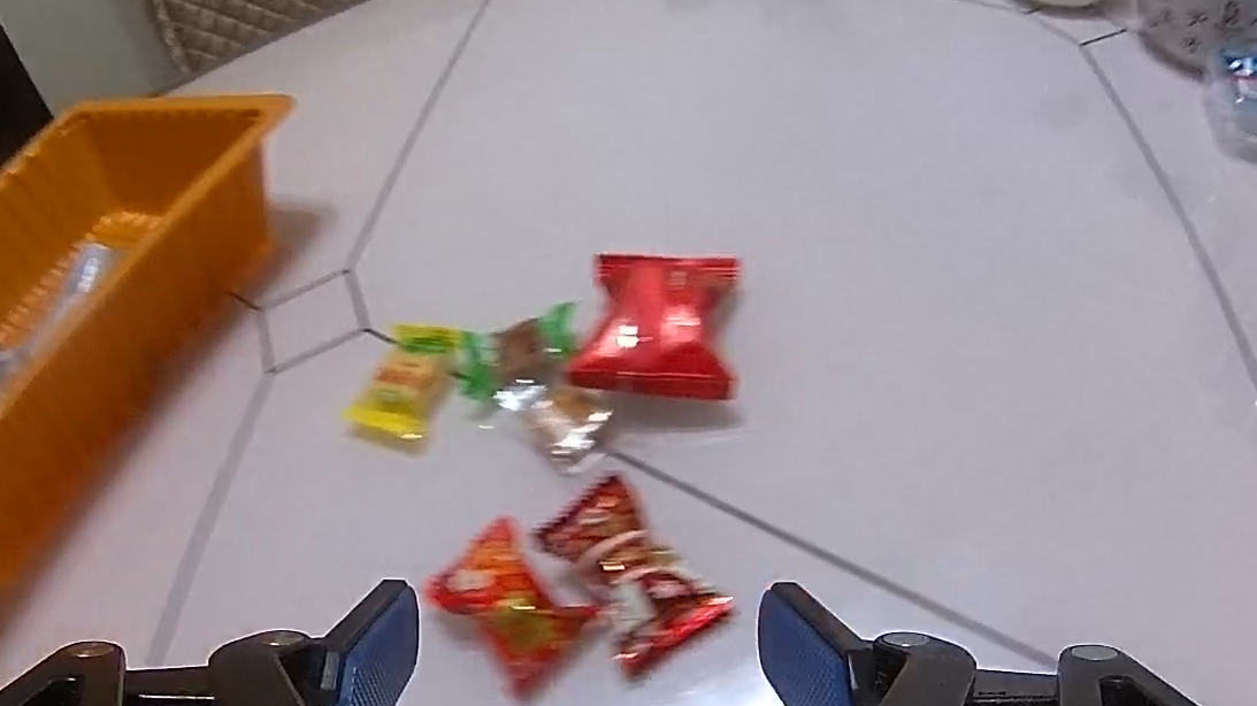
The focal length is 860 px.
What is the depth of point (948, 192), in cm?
32.7
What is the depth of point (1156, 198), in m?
0.301
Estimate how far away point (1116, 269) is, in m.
0.282
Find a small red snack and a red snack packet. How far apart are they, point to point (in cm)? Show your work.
Small red snack: at (489, 585), depth ≈ 23.3 cm
Red snack packet: at (656, 601), depth ≈ 22.9 cm
Difference in the image plane ≈ 4.6 cm
Depth difference = 23.3 − 22.9 = 0.4 cm
Distance = √(difference in the image plane² + depth difference²) = √(4.6² + 0.4²) = 4.6 cm
